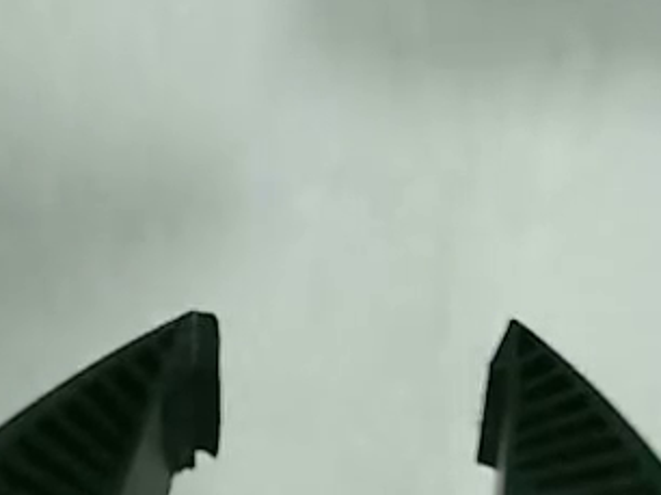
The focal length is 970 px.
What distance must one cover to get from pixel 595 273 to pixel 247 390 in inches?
2.84

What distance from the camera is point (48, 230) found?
0.554 ft

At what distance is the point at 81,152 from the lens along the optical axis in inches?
6.73

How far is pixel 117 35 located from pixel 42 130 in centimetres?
2.2

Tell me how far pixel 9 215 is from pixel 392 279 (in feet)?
0.232

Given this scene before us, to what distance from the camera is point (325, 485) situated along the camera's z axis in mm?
179

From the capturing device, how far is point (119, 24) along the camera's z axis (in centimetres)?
17.4

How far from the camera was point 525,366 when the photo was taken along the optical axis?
12.2 centimetres

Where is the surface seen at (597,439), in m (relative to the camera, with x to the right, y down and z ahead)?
(0.028, 0.020, 0.107)

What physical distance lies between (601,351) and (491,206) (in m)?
0.035

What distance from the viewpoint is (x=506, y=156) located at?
191 mm

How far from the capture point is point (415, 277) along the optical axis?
0.608 feet

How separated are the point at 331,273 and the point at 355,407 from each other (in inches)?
0.98

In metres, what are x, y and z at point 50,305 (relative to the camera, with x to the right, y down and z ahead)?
(-0.049, 0.010, 0.168)

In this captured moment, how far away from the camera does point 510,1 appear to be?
0.634 feet

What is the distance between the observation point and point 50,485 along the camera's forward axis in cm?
9.7

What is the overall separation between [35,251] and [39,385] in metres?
0.023

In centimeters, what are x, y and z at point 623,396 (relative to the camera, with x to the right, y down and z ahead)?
(5.7, 2.9, 19.4)
